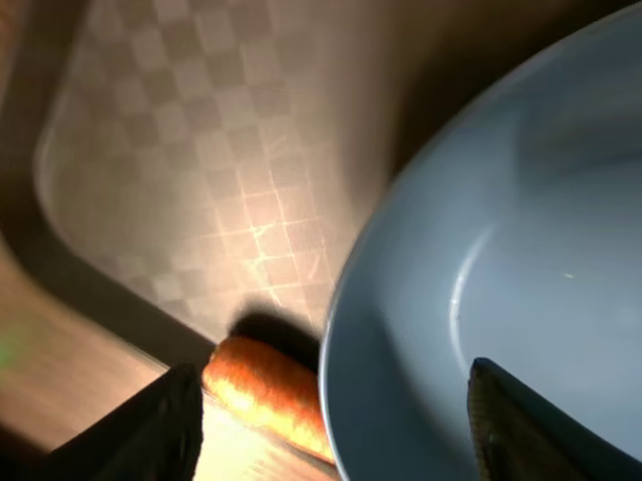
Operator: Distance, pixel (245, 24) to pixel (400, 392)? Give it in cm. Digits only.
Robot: 14
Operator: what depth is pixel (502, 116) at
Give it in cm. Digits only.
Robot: 13
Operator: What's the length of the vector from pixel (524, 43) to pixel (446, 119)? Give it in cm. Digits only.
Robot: 3
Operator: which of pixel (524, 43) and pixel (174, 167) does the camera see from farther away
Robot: pixel (174, 167)
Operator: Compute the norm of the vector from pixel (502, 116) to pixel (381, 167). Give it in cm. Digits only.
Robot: 4
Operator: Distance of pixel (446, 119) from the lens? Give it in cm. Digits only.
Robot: 14
